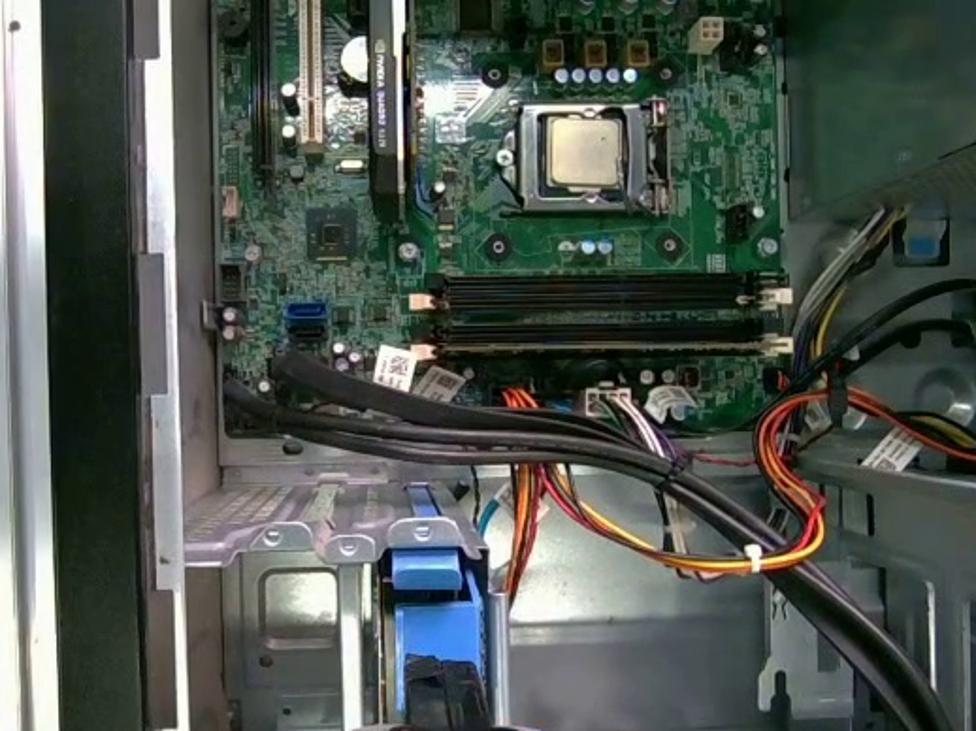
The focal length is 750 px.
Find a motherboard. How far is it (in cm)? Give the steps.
Location: (500, 142)
Edges: (219, 180), (779, 180)
Size in pixels = 779 - 219 = 560 px
True size ~ 24.3 cm
Distance from the camera = focal length * true size / size in pixels = 750 * 24.3 / 560 = 32.5 cm
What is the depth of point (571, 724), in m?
0.339
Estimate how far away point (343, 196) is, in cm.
31.9
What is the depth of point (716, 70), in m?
0.322
